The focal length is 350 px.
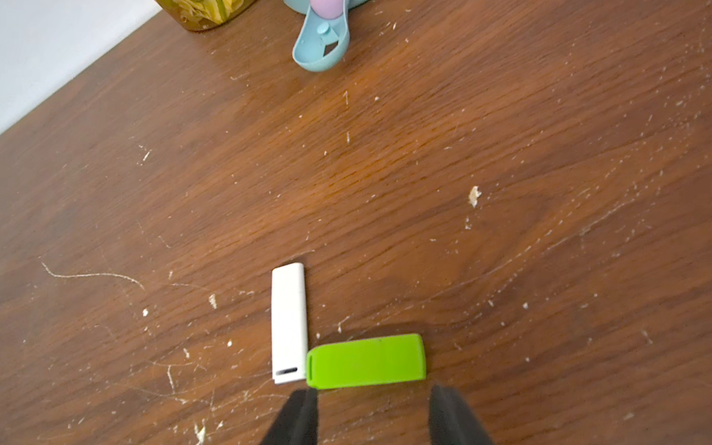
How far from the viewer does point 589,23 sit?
0.193 metres

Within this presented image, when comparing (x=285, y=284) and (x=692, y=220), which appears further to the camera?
(x=285, y=284)

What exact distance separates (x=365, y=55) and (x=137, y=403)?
0.265 meters

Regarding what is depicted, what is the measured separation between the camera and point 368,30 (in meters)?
0.263

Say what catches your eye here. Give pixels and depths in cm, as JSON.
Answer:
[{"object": "green drive", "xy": [365, 360], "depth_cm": 16.8}]

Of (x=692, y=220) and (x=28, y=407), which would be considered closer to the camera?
(x=692, y=220)

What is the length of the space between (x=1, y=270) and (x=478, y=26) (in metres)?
0.482

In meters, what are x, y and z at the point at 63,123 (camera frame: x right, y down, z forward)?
(-0.360, -0.114, 0.431)

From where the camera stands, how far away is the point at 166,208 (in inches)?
11.24

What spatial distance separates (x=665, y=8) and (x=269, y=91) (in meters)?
0.255

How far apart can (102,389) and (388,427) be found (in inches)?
8.00

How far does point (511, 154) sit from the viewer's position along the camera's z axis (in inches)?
7.24

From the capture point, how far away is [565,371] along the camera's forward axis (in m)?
0.142

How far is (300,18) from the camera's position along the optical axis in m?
0.305

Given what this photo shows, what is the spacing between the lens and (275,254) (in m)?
0.223

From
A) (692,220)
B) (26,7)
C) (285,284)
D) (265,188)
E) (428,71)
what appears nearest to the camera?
(692,220)

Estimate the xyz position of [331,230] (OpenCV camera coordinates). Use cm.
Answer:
(-1.4, 0.4, 21.3)

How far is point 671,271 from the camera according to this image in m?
0.140
